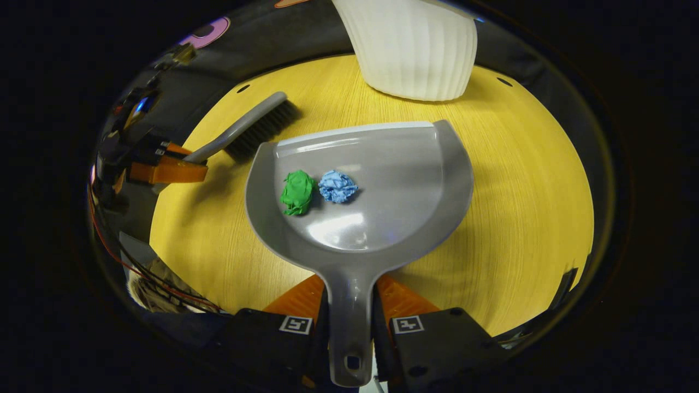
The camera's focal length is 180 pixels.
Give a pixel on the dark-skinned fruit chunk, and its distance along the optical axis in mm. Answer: I can't answer that: there isn't a dark-skinned fruit chunk in the photo.
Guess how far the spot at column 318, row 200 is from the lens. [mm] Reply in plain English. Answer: The distance from the camera to the spot at column 318, row 200 is 184mm.
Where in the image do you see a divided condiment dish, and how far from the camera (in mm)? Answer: The camera can't see the divided condiment dish from here.
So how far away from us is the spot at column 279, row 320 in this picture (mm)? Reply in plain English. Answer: The range from the camera to the spot at column 279, row 320 is 62mm.
